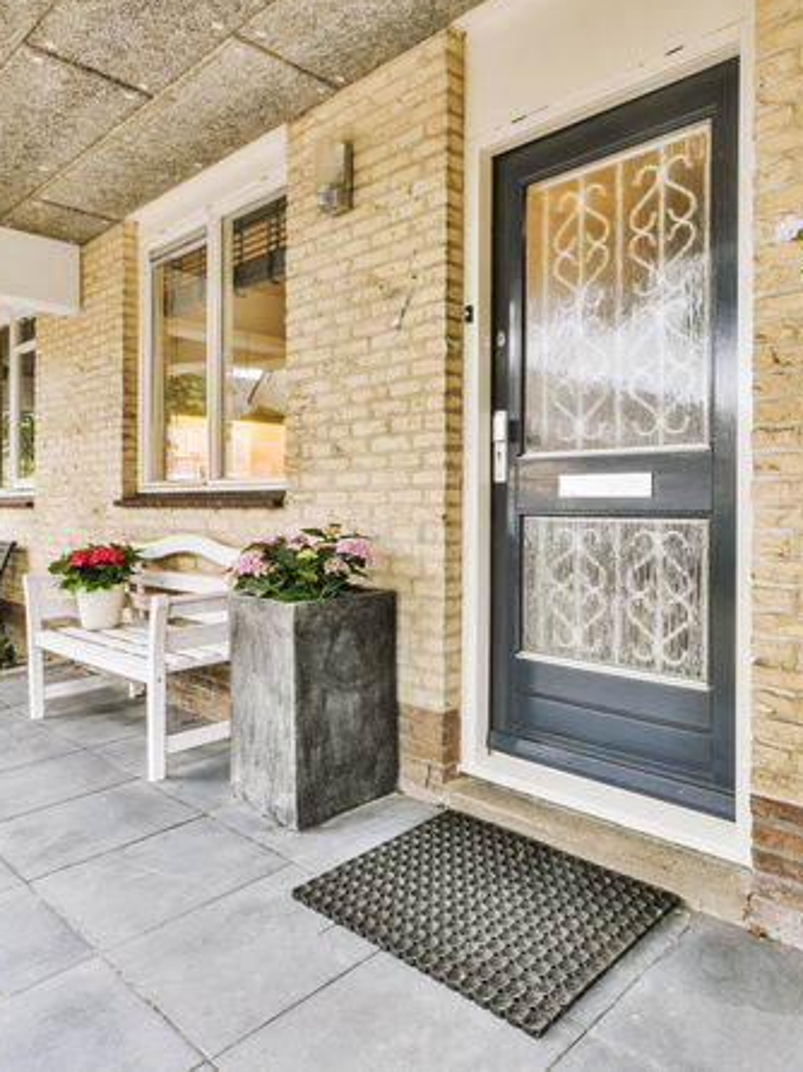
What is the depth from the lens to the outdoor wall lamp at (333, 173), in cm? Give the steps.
Edges: (333, 139), (333, 216)
True size parallel to the image plane ≈ 33.4 cm
Apparent size = 216 − 139 = 77 px
Focal length ≈ 730 px
Distance = focal length × true size ÷ apparent size = 730 × 33.4 ÷ 77 = 316.6 cm
